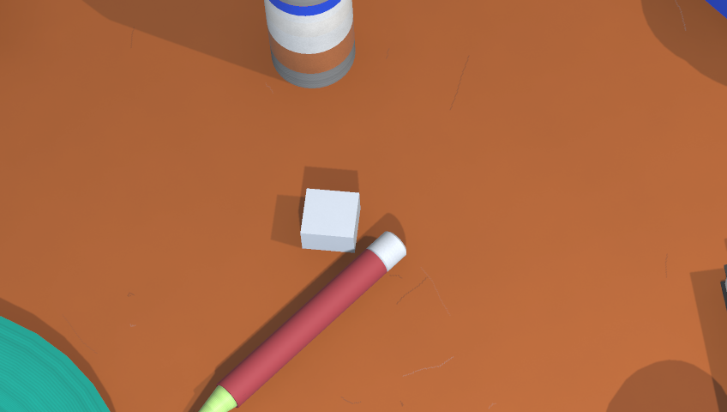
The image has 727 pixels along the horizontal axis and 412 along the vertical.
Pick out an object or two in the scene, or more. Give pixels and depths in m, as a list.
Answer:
- marker (306, 324): 1.226 m

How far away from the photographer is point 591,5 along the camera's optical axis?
1.325 m

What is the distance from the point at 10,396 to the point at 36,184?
0.406ft

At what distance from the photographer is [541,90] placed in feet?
4.269

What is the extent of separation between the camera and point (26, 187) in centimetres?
128.5

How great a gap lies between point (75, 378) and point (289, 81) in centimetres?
20.2

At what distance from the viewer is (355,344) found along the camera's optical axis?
1237mm

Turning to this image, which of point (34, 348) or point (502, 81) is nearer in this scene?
point (34, 348)

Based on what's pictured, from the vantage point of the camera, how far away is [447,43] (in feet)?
4.320

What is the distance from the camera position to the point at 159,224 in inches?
50.07

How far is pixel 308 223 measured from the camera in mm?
1250

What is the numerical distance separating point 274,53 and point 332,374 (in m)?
0.178

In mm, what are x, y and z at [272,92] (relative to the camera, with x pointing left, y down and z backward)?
(48, -60, -1306)

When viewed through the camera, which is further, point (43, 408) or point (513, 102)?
point (513, 102)

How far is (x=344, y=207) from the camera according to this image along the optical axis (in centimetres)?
125.4

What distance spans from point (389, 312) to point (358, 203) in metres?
0.058

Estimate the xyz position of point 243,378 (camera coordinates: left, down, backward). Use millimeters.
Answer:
(59, 84, -1213)
